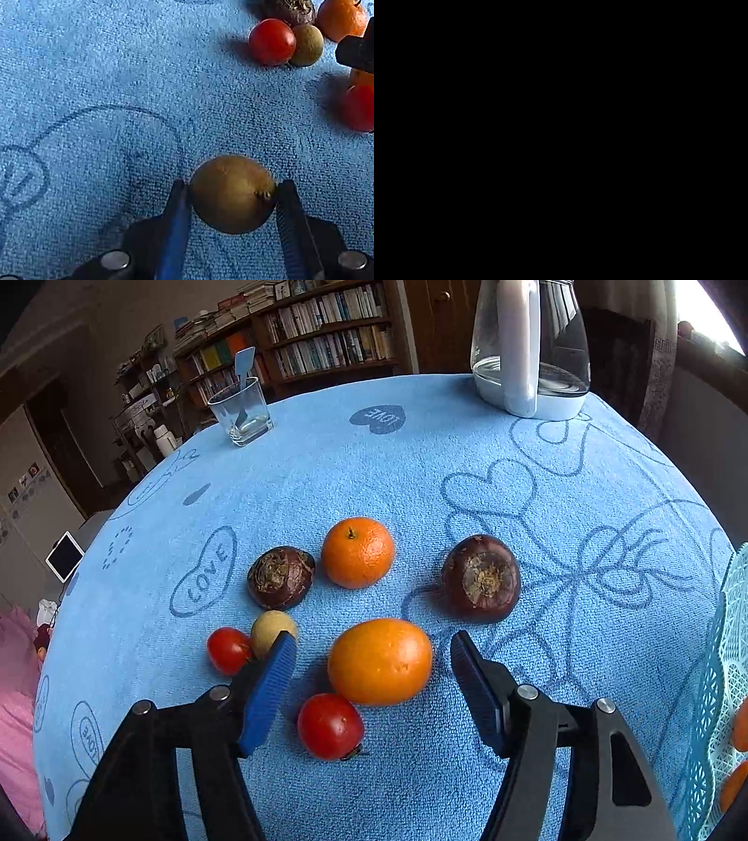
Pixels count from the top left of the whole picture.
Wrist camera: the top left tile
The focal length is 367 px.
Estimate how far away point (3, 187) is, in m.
0.11
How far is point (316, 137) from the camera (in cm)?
19.6
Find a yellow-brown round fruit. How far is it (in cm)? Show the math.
Position in the image: (234, 194)
Edge pixels: (232, 154), (232, 235)
Apparent size = 235 - 154 = 81 px
True size: about 2.6 cm
Distance = focal length * true size / apparent size = 367 * 2.6 / 81 = 11.8 cm
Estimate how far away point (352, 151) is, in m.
0.20
